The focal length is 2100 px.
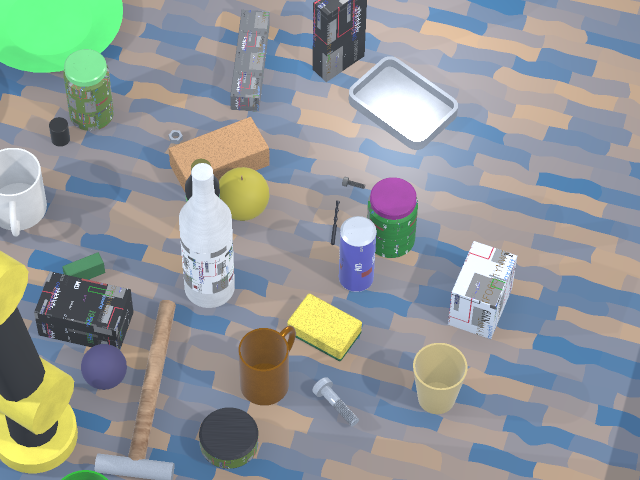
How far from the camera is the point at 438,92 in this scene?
3354mm

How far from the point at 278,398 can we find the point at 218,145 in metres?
0.438

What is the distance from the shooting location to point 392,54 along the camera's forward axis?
11.219ft

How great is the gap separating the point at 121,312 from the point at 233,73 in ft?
1.609

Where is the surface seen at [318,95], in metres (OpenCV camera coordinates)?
(-0.002, -0.232, 3.372)

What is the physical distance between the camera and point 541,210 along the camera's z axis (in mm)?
3254

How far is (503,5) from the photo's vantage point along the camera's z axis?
3.479 meters

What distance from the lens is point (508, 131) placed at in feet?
10.947

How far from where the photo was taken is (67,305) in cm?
307.2

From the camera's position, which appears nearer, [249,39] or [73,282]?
[73,282]

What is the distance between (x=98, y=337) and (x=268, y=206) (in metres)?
0.358

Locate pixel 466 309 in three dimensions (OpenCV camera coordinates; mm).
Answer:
(215, 102, 3084)

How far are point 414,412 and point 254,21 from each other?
0.741 meters

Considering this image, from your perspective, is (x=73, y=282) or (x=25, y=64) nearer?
(x=73, y=282)

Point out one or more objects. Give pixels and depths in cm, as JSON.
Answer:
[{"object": "can", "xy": [357, 253], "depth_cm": 307.5}]

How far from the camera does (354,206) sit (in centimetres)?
325.5

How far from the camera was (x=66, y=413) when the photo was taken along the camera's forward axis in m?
3.011

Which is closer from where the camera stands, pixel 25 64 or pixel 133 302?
pixel 133 302
